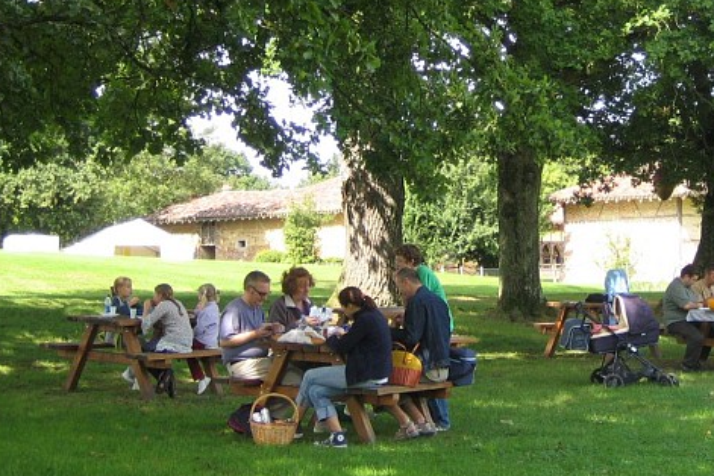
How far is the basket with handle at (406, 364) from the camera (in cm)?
893.0
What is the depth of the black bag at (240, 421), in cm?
887.5
